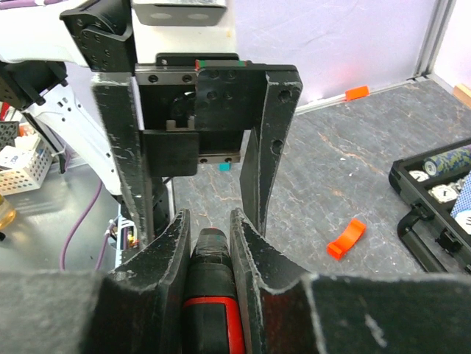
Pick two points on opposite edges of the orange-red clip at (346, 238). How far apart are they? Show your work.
True size ≈ 8.1 cm
Edges: (330, 255), (362, 223)
Size in pixels = √((362 − 330)² + (255 − 223)²) = 45 px
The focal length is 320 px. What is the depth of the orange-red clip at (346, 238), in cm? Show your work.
Distance = focal length × true size / size in pixels = 320 × 8.1 / 45 = 57.6 cm
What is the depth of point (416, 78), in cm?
84.8
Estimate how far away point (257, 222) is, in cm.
20.6
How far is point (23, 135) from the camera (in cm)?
89.3
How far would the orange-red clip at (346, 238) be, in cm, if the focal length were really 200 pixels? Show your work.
Distance = focal length × true size / size in pixels = 200 × 8.1 / 45 = 36.0 cm
